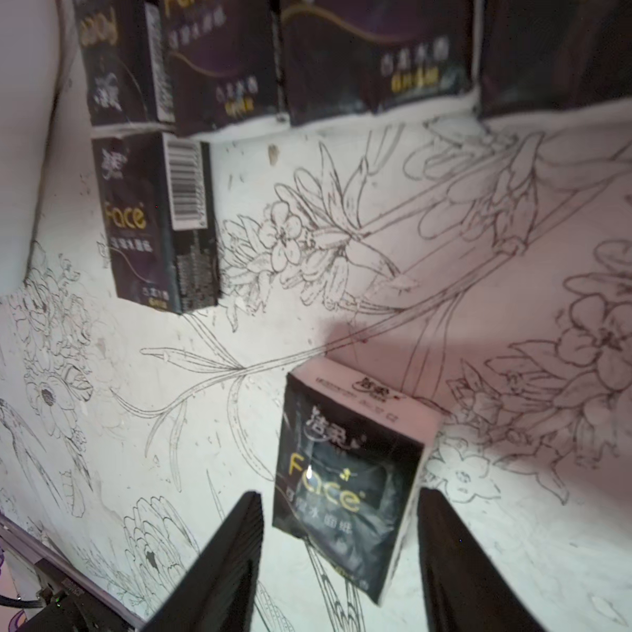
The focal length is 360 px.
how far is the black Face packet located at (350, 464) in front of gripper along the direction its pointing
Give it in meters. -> 0.012 m
